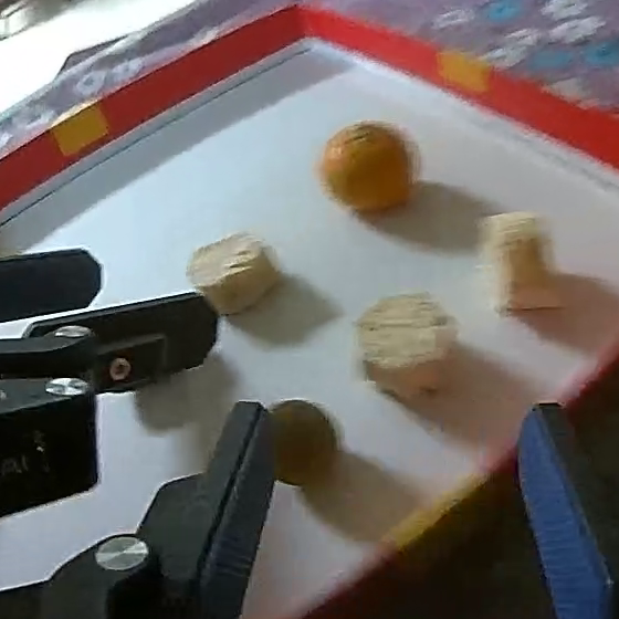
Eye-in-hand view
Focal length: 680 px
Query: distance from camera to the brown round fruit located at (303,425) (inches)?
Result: Roughly 6 in from the viewpoint.
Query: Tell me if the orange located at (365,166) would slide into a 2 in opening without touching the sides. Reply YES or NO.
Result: YES
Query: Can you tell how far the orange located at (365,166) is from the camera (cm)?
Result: 23 cm from the camera.
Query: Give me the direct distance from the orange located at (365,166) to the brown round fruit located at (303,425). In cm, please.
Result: About 10 cm.
